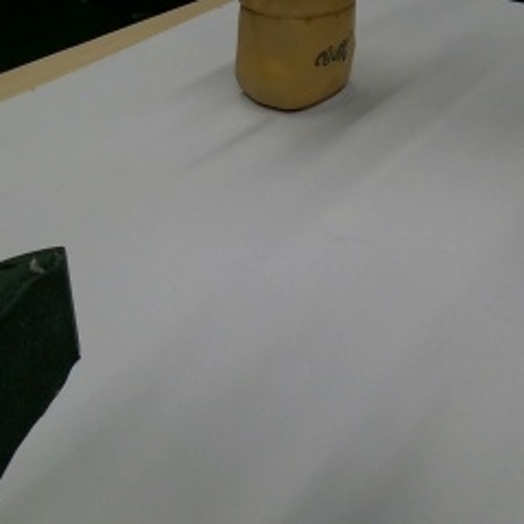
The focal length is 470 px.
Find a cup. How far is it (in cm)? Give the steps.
Position in the image: (295, 51)
Endpoints: (236, 55), (352, 55)
Apparent size = 352 - 236 = 116 px
Actual size ≈ 7.7 cm
Depth = focal length × actual size / apparent size = 470 × 7.7 / 116 = 31.2 cm
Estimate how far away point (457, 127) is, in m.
0.301
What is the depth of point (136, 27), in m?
0.493
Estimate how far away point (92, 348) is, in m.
0.187
